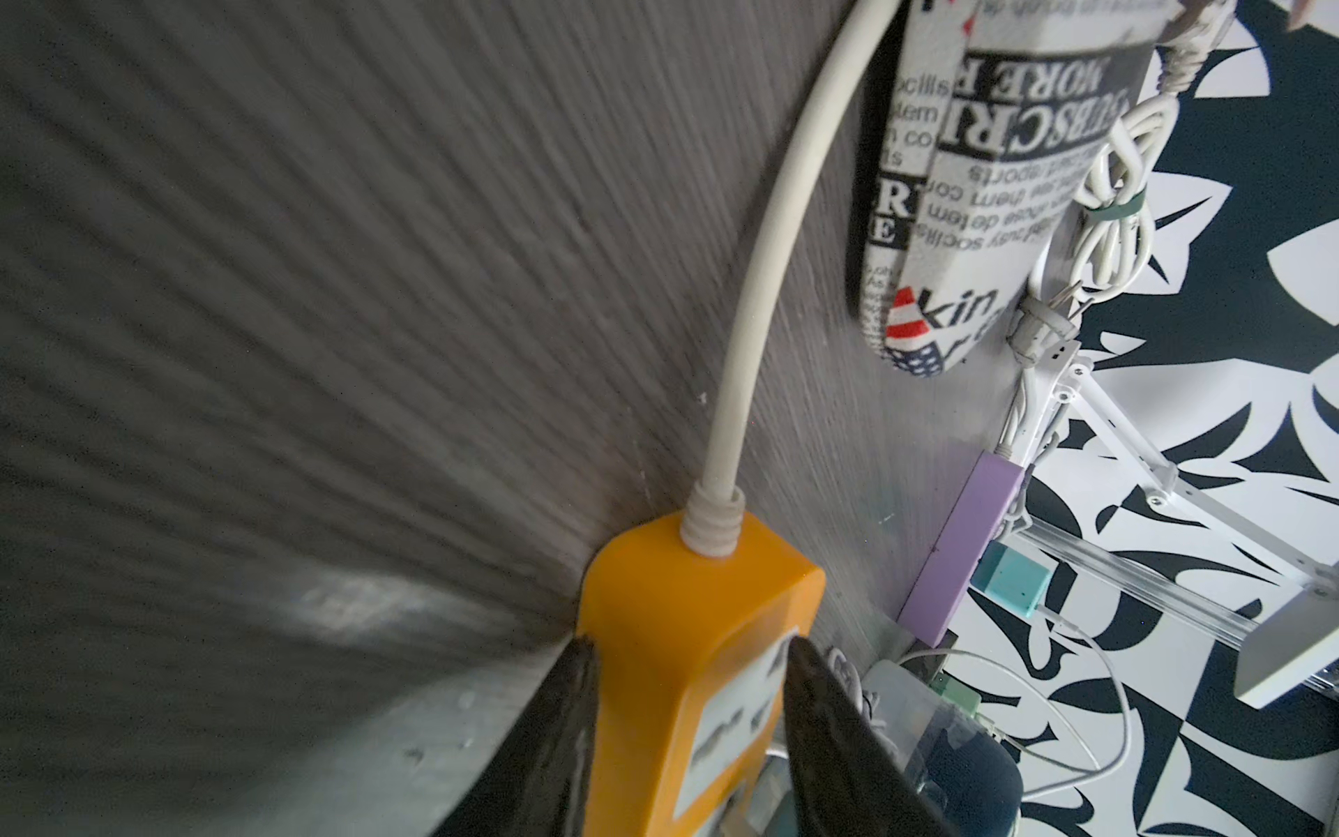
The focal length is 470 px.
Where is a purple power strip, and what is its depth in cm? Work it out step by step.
Location: (992, 483)
Endpoints: (915, 636), (1005, 459)
Span in the image = √((1005 − 915)² + (636 − 459)²) = 199 px
Physical span ≈ 15.1 cm
Depth = focal length × physical span / span in the image = 470 × 15.1 / 199 = 35.7 cm
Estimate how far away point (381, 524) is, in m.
0.061
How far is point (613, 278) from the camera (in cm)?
7.2
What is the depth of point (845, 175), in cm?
10.7
